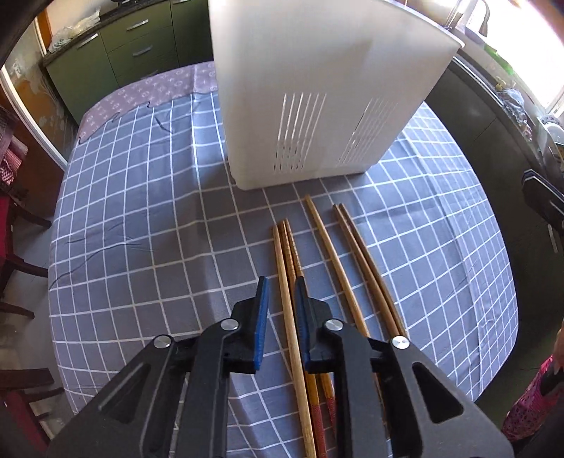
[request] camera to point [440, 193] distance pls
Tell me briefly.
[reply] The depth of point [440, 193] is 20.6 centimetres.
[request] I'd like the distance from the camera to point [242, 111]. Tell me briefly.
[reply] The image puts point [242, 111] at a depth of 9.6 centimetres.
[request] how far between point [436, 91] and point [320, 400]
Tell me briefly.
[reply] Straight-line distance, point [436, 91] to point [320, 400]: 86.0 centimetres.
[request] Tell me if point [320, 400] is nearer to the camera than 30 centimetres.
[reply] yes
